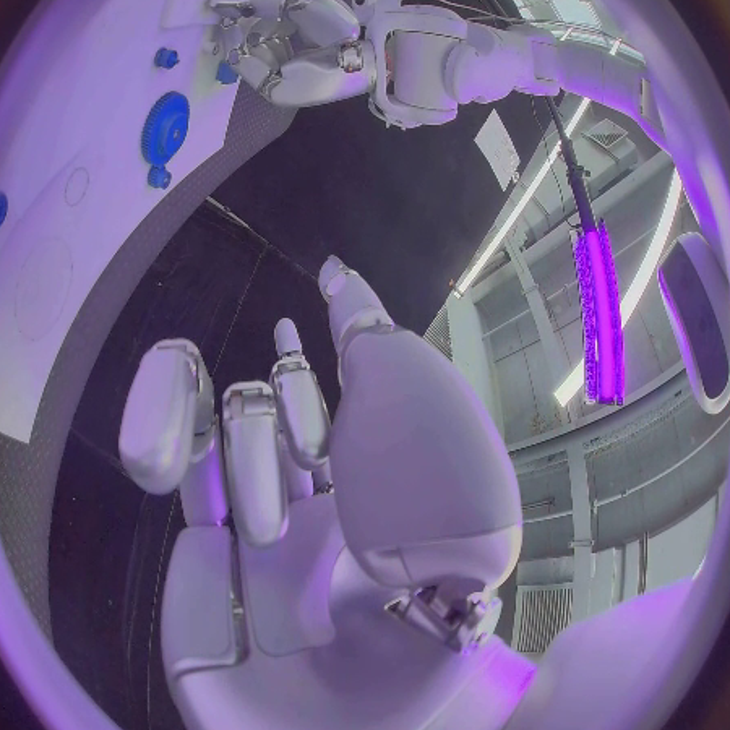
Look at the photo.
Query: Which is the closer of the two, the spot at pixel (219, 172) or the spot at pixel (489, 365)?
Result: the spot at pixel (219, 172)
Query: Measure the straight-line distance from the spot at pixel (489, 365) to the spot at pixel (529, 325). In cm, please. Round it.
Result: Around 74 cm.
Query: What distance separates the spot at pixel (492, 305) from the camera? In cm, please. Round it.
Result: Its depth is about 278 cm.
